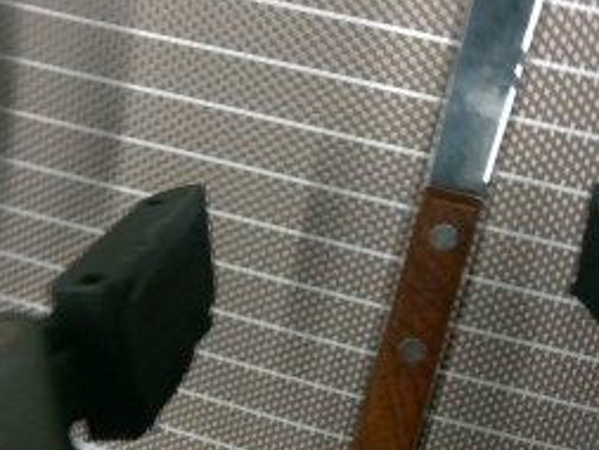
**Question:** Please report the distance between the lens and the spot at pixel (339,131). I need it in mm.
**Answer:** 122 millimeters.

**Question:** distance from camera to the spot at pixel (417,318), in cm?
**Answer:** 11.7 centimeters.

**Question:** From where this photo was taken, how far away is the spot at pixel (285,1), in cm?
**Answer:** 11.9 centimeters.

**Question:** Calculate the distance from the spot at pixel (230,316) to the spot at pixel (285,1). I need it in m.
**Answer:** 0.079 meters.

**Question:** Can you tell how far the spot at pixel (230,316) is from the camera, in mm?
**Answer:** 139 millimeters.

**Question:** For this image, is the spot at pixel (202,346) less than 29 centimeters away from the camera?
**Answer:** Yes.

